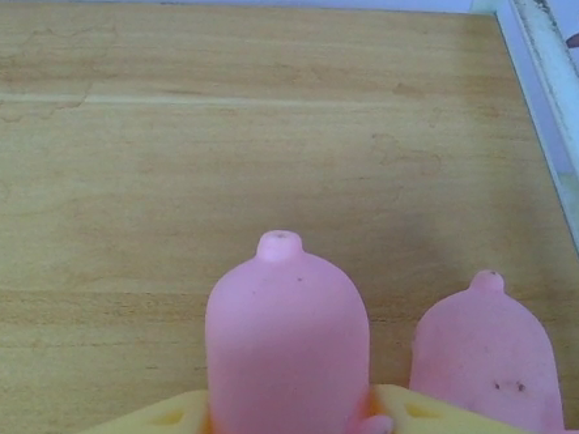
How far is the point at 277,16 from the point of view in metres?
0.195

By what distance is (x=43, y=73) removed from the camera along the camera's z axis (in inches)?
6.84

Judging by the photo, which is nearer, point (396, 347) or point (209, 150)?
point (396, 347)

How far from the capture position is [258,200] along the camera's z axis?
14.9 cm

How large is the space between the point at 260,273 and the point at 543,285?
0.302 ft

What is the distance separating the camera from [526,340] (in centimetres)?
10.2

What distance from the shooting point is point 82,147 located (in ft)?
0.517

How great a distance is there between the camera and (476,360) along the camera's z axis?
10.0cm

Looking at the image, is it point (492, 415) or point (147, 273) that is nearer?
point (492, 415)

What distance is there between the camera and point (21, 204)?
0.145 meters

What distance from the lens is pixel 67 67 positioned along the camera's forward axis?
0.578 ft

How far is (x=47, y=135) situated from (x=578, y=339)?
16.4 centimetres

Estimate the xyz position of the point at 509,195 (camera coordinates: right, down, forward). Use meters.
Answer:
(0.066, -0.007, 0.154)

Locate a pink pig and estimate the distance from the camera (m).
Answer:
(288, 356), 0.075 m

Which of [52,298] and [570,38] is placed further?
[570,38]

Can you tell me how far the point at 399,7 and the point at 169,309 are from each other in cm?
38.1

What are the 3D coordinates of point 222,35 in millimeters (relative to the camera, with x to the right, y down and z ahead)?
(-25, -67, 188)

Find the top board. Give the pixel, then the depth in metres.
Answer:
[60,160], 0.154 metres

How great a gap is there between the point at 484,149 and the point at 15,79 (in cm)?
15.9
